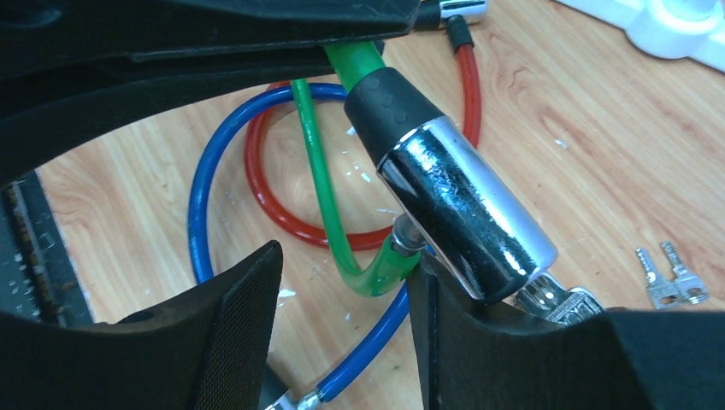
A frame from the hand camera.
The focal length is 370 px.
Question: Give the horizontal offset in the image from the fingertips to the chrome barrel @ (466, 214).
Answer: For the fingers to line up with the chrome barrel @ (466, 214), the hand should shift 3 centimeters right.

